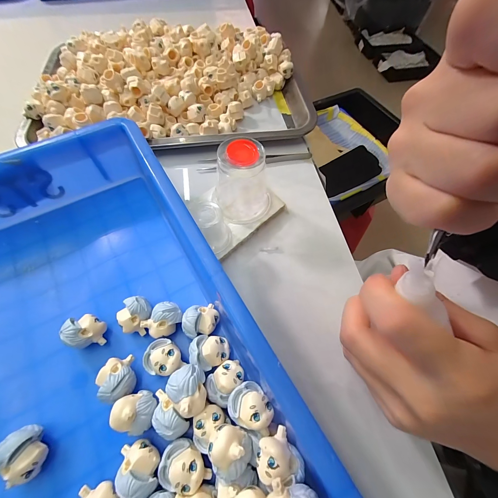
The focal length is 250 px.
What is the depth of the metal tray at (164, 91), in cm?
32.2
